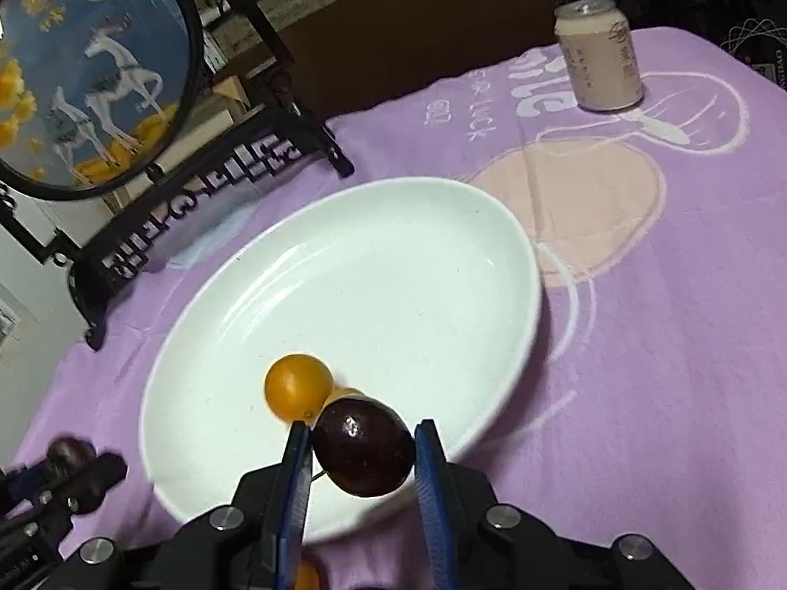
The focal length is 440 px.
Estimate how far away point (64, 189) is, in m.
0.422
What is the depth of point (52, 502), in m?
0.148
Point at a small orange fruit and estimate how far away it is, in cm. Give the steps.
Location: (297, 384)
Edges: (275, 416), (317, 358)
Size in pixels = sqrt((317 - 275)**2 + (416 - 358)**2) = 72 px
Actual size ~ 3.6 cm
Distance from the camera = focal length * actual size / size in pixels = 440 * 3.6 / 72 = 22.0 cm
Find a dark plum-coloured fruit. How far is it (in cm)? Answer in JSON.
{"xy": [364, 447], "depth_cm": 11.5}
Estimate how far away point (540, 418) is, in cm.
18.0
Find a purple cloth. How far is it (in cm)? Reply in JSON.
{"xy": [732, 357], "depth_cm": 14.1}
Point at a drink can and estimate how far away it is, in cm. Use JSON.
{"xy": [597, 57], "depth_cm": 27.0}
